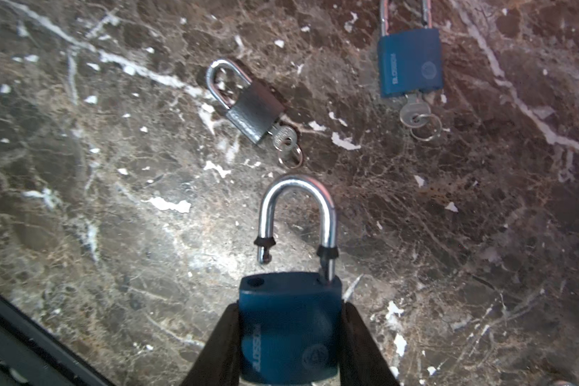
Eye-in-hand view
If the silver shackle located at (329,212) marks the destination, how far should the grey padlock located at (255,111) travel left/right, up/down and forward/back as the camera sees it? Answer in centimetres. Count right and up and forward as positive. (3.6, -5.3, -7.4)
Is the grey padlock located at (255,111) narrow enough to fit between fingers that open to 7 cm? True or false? true
